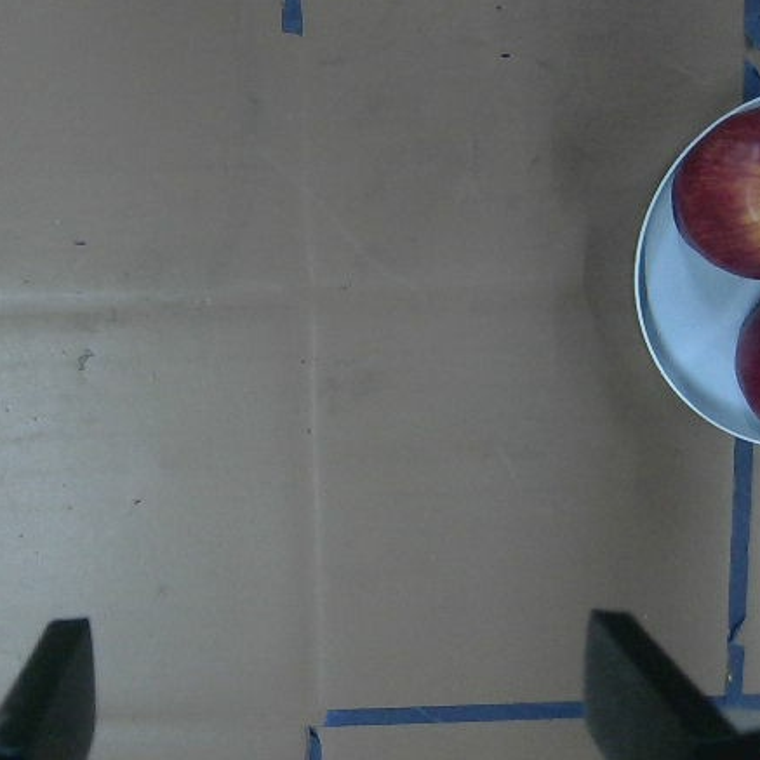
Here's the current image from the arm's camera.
Operator: Robot, how far forward along the gripper's pointing direction is the apple seen at 752,181 from your fingertips, in centimeters? Format: JSON
Robot: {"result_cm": 20.3}
Operator: How far do I shift left or right to line up with the apple seen at 752,181, in centimeters? Format: JSON Count right as positive.
Robot: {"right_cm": 19.7}
